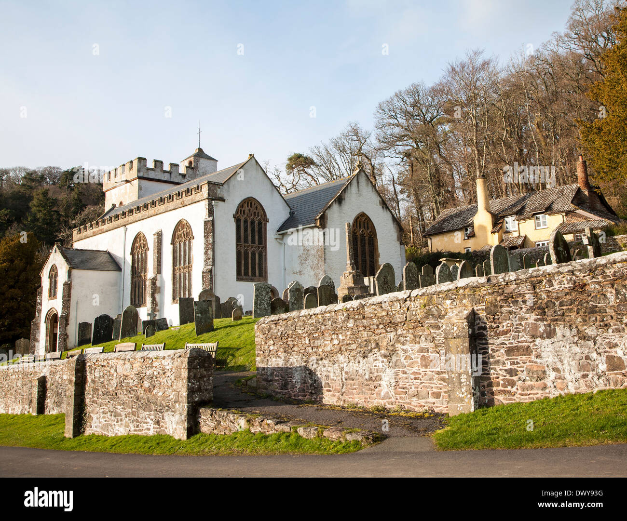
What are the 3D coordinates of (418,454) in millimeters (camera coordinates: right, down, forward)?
(1527, 2822, 7395)

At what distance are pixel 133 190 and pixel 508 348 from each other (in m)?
44.8

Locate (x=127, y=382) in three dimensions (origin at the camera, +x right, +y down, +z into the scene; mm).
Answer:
(-4509, 2971, 12320)

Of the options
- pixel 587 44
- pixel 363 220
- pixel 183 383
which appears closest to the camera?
pixel 183 383

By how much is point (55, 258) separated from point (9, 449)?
2654 cm

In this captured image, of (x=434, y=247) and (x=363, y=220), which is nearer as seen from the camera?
(x=363, y=220)

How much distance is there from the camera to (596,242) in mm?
13250

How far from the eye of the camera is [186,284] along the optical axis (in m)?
31.0

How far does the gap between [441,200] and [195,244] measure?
2649cm

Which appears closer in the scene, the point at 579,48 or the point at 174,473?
the point at 174,473

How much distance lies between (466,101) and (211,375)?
41168 millimetres

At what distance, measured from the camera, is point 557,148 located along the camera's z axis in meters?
41.0

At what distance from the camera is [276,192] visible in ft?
108

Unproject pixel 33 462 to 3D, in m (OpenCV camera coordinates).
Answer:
(-6.00, 4.33, 10.87)

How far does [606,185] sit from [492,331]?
33.8m

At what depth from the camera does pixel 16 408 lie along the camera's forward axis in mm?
18750

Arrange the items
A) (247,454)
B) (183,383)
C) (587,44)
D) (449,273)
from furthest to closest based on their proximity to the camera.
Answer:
(587,44) → (449,273) → (183,383) → (247,454)

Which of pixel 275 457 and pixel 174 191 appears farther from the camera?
pixel 174 191

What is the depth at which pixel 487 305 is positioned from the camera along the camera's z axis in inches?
361

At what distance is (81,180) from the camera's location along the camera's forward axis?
6256cm

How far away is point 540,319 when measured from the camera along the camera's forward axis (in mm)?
8539

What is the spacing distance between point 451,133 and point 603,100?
19.2 m

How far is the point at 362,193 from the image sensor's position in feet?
106
